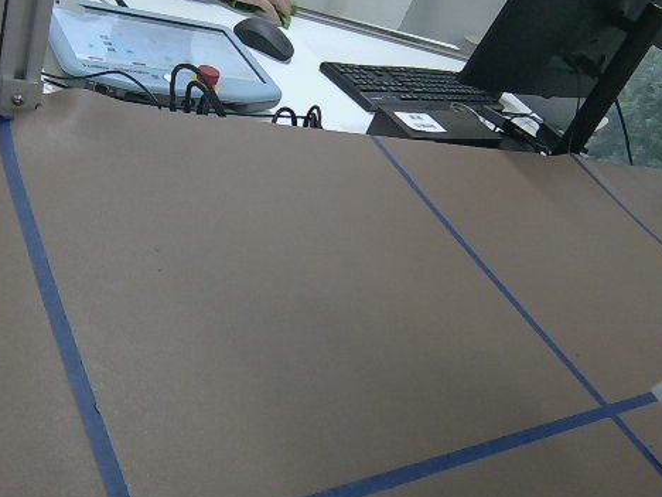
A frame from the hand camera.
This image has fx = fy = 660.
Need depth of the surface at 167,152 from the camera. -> 56.3cm
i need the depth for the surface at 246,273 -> 48.1cm
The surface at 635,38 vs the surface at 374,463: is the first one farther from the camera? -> yes
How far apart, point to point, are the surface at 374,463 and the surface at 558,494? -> 13.7cm
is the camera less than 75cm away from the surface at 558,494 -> yes
